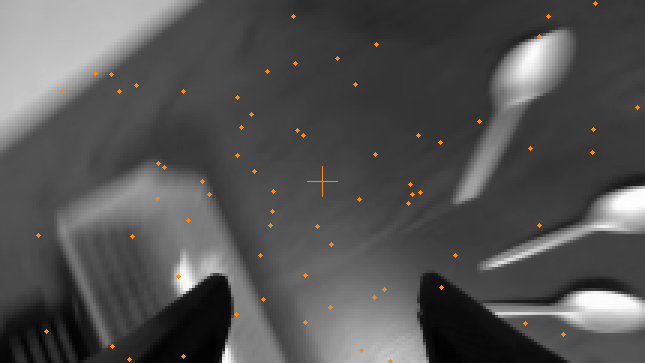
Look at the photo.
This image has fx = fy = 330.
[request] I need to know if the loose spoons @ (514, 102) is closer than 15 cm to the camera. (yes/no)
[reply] No.
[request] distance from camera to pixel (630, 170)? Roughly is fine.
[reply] Approx. 30 cm.
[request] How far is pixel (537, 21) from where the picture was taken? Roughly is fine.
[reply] Approx. 31 cm.
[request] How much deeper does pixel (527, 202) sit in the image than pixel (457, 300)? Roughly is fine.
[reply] Approx. 24 cm.
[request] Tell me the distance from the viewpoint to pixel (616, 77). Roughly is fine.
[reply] Approx. 30 cm.
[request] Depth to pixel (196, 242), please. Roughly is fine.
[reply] Approx. 39 cm.
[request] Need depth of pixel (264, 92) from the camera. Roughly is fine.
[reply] Approx. 37 cm.
